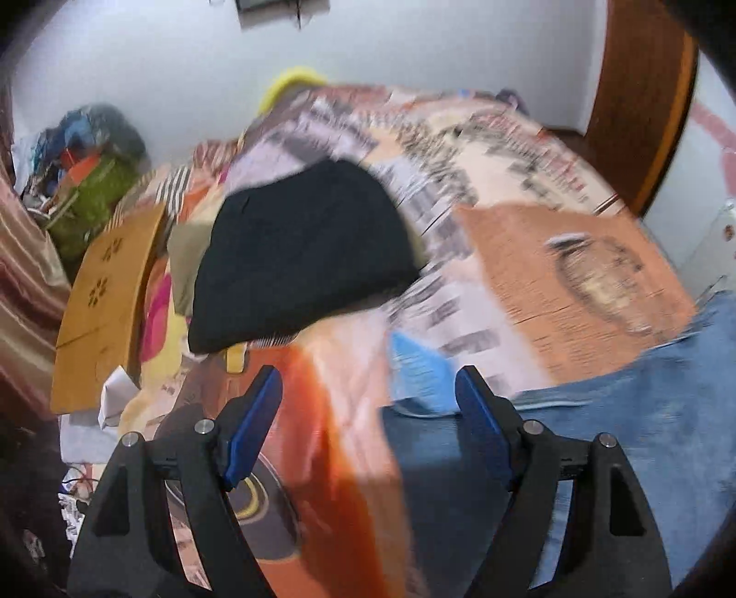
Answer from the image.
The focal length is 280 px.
Which lies at the greater depth: the spot at pixel 301,457 or the black garment at pixel 299,258?
Answer:
black garment at pixel 299,258
I'd like the distance from the camera to the spot at pixel 330,205. Give it in centimetres. Digits only.
Answer:
29.7
How much more distant than the spot at pixel 532,344 is the spot at pixel 355,218? Give it in centimetres. Digits only.
Answer:
10.2
Which one is closer up, the spot at pixel 218,310 or the spot at pixel 448,323?
Answer:
spot at pixel 448,323
